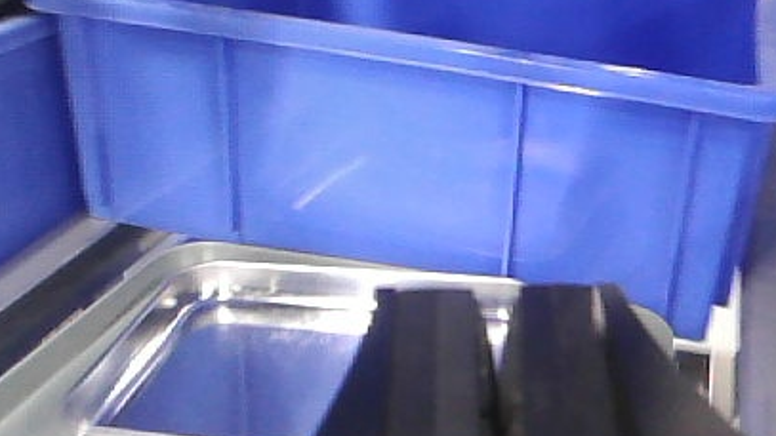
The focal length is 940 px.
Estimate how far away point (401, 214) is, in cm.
61.3
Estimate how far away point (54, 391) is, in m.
0.518
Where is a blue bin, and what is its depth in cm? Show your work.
Location: (441, 96)
Endpoints: (57, 15), (764, 158)
Span in the image = √((764 - 57)² + (158 - 15)²) = 721 px
Physical span ≈ 45.5 cm
Depth = focal length × physical span / span in the image = 940 × 45.5 / 721 = 59.3 cm
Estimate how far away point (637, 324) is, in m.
0.106
